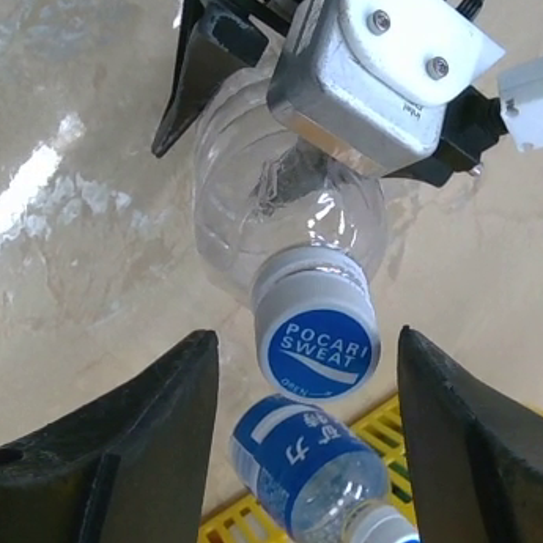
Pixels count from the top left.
Operator: is the blue cap thinner than 45 mm across
Return a boolean.
Robot: True
Operator: Tell me how long the blue cap is, end to end. Tell me briefly.
Robot: close to 40 mm
Operator: How far from the camera would you say the blue cap is? Tell me briefly.
Robot: Somewhere near 144 mm.
